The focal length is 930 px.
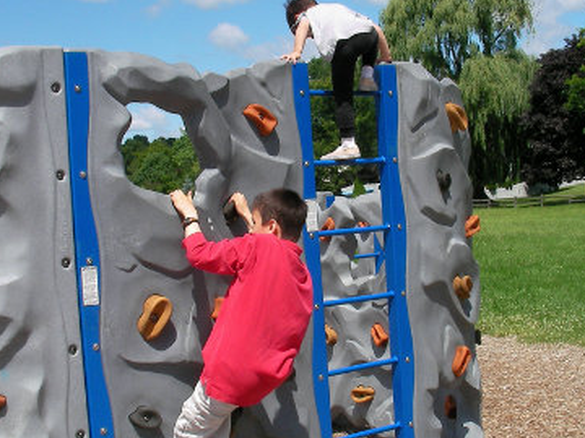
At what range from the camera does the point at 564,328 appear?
10.8 m

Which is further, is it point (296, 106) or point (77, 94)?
point (296, 106)

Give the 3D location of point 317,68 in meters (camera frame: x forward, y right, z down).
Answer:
(52.10, 1.42, -8.49)

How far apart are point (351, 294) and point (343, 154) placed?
3.05 m

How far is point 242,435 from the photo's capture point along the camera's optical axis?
445 cm

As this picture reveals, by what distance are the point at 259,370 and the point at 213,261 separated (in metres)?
0.50

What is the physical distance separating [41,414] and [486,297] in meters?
10.5

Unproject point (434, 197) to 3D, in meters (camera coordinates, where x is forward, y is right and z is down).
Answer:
(5.18, 0.80, -0.12)

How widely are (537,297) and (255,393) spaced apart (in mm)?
10107

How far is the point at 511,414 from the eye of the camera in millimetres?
7307

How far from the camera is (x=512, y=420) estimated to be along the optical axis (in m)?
7.12

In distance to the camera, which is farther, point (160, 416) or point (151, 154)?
point (151, 154)

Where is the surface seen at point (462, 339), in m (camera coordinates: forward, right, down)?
(5.40, 0.99, 0.71)

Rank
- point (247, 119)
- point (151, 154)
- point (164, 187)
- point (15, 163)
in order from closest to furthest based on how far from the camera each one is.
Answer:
point (15, 163) < point (247, 119) < point (164, 187) < point (151, 154)

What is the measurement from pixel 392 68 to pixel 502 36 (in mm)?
35478

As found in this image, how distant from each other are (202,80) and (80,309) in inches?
46.0

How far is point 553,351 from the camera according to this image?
379 inches

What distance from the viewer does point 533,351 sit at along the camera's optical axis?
9.68 m

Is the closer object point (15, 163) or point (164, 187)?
point (15, 163)

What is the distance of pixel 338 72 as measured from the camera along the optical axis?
4983 millimetres

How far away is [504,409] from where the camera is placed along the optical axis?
24.5ft

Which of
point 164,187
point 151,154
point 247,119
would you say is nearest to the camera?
point 247,119

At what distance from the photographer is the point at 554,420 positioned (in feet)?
23.1
